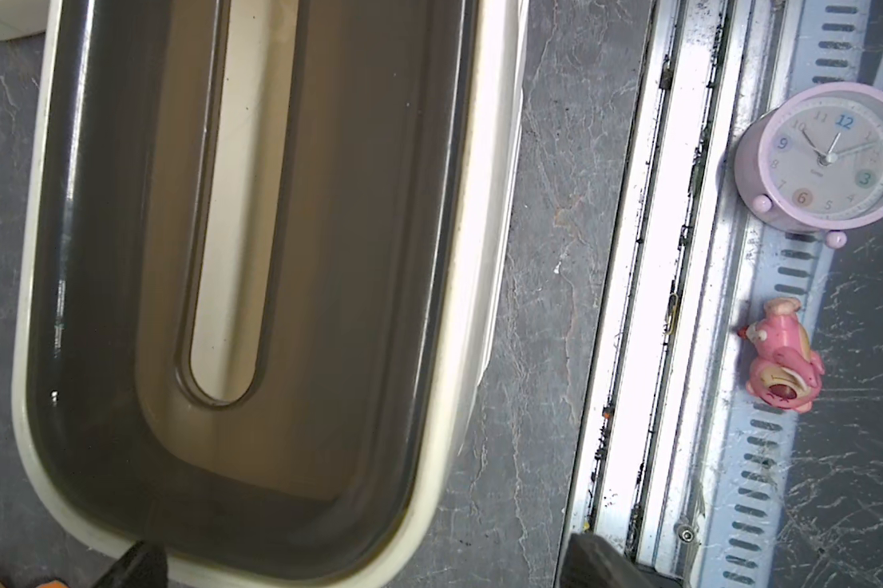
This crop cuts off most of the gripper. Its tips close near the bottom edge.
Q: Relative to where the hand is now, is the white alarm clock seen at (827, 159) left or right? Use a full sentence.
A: With respect to the fingers, the white alarm clock seen at (827, 159) is located on the right.
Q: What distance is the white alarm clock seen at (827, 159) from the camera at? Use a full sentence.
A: Seen from the camera, the white alarm clock seen at (827, 159) lies at a depth of 335 mm.
